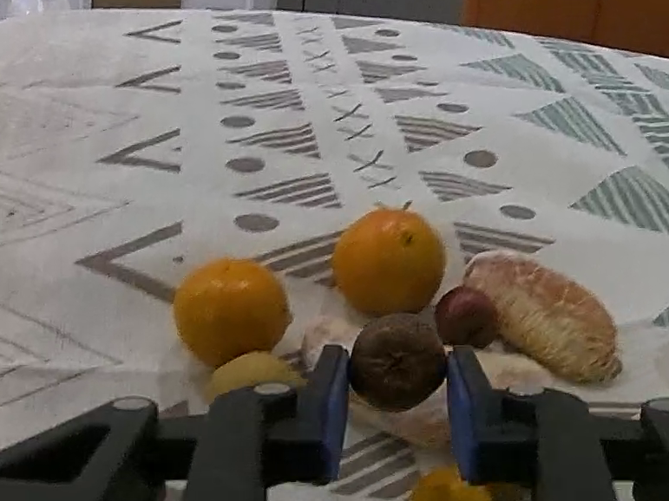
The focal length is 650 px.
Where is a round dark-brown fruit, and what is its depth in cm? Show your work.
Pixel: (396, 355)
Opposite edges: (397, 314), (397, 411)
Apparent size = 411 - 314 = 97 px
Actual size ≈ 2.2 cm
Distance = focal length × actual size / apparent size = 650 × 2.2 / 97 = 14.7 cm
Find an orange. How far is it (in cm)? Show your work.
Pixel: (232, 304)
Opposite edges: (176, 325), (284, 293)
Apparent size = √((284 - 176)² + (325 - 293)²) = 113 px
Actual size ≈ 3.7 cm
Distance = focal length × actual size / apparent size = 650 × 3.7 / 113 = 21.3 cm
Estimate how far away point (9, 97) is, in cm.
32.3
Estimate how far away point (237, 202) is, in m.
0.276
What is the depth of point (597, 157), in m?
0.372
